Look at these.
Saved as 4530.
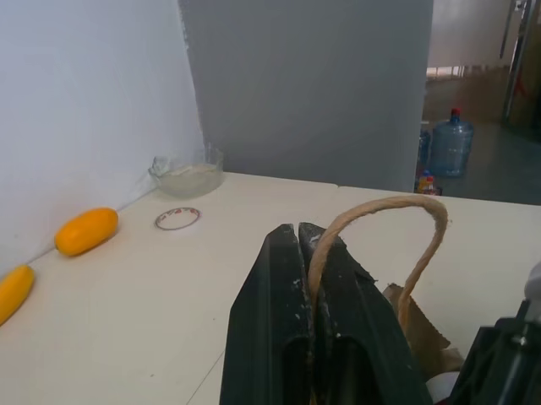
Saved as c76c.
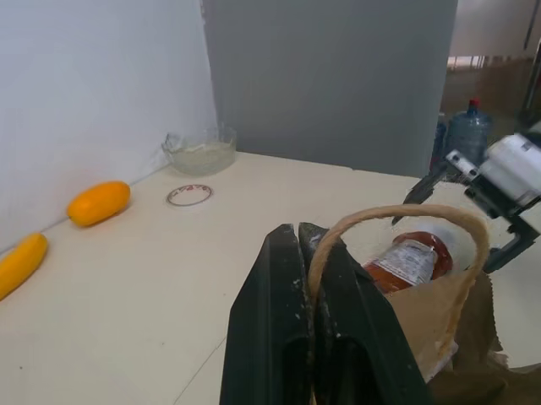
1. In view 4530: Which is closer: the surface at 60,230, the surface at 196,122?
The surface at 60,230
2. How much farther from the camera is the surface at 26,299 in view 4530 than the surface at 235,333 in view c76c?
37.8 cm
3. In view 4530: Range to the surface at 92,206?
59.3 cm
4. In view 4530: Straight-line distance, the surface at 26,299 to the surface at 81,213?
17.9 cm
